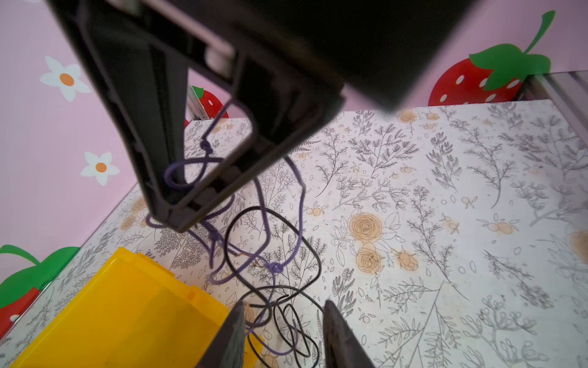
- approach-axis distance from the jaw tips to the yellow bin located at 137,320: 91 millimetres.
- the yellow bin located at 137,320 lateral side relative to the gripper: Left.
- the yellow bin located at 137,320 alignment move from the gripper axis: Left 177 millimetres; down 150 millimetres.
